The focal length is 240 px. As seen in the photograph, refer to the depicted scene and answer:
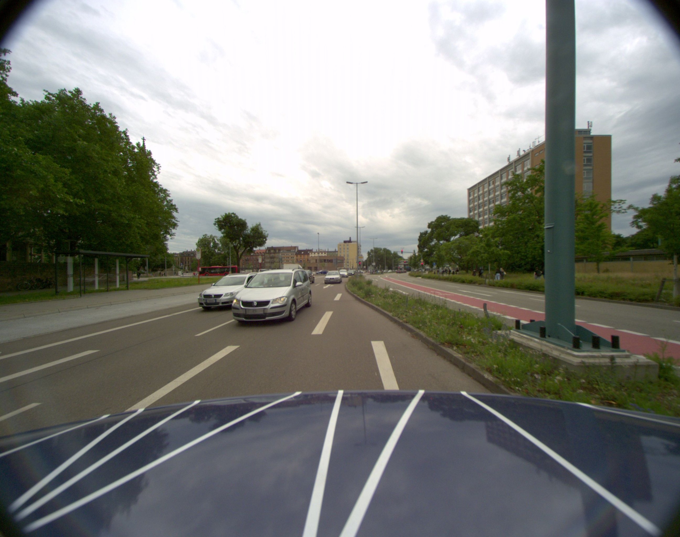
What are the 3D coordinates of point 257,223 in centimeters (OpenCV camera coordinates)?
(-1495, -841, 4237)

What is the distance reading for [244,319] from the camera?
21.3 feet

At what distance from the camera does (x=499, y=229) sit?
33.2m

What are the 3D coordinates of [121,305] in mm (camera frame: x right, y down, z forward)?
(-11123, 1740, 12062)

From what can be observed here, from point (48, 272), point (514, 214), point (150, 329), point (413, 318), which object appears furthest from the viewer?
point (514, 214)

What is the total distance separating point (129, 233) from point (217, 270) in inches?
2123

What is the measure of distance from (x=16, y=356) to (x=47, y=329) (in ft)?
10.6

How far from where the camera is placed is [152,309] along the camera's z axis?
11.4 meters

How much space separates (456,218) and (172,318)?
8443 cm

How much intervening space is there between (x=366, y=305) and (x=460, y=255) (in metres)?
46.1

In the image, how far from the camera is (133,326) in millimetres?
7943

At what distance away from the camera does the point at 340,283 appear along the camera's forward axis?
2560cm

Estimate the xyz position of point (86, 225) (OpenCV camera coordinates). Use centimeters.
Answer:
(-2391, -426, 2239)

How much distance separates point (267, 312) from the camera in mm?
6504

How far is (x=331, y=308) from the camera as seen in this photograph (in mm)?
9973

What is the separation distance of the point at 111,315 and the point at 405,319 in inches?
464

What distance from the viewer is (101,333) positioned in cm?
719

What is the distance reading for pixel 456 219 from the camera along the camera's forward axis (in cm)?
7800

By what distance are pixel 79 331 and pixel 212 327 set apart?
421cm

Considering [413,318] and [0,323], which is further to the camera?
[0,323]

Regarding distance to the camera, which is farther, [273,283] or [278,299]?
[273,283]

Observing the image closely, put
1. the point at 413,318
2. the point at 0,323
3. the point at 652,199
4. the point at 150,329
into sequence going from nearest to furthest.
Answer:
the point at 413,318, the point at 150,329, the point at 0,323, the point at 652,199

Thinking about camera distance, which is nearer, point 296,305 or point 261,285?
point 296,305
